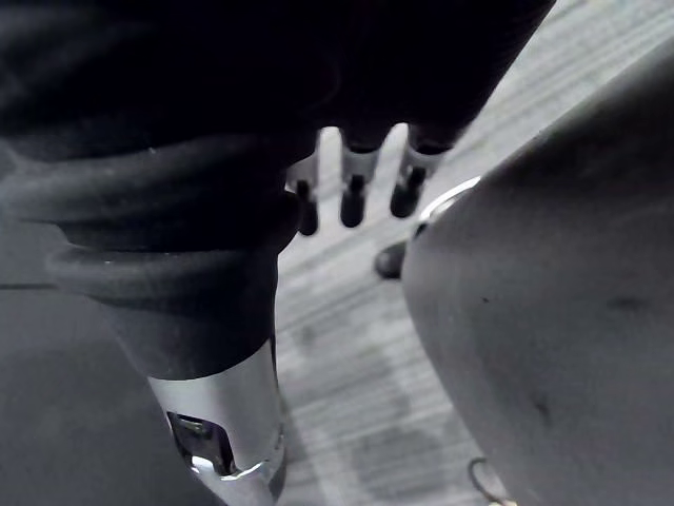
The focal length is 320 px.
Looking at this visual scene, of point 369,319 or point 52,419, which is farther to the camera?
point 369,319

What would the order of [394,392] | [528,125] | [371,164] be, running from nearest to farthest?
[371,164], [528,125], [394,392]

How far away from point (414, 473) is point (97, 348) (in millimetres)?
548

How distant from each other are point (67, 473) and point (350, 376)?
42.1cm

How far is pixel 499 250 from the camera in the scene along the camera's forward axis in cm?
7.3

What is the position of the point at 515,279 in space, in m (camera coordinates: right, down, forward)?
(0.039, 0.003, 0.068)

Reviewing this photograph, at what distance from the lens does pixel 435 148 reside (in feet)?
0.391

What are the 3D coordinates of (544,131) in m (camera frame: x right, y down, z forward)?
(0.049, -0.030, 0.072)

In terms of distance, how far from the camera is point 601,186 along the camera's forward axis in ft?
0.163

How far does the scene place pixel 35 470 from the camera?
0.959 ft

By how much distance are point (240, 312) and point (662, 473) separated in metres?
0.069

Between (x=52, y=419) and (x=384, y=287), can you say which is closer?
(x=52, y=419)

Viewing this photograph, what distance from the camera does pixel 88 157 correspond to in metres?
0.037

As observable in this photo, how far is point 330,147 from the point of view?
602 millimetres

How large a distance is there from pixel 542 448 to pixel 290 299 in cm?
58.7

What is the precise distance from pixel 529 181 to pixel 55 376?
0.453 metres

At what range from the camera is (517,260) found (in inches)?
2.63

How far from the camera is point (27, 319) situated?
1.125 ft

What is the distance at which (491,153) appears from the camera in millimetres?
518

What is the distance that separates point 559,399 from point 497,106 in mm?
573

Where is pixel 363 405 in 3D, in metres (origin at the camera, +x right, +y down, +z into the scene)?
(0.067, 0.266, 0.602)

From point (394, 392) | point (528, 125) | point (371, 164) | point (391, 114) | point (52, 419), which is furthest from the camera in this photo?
point (394, 392)

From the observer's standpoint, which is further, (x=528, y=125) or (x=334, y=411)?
(x=334, y=411)
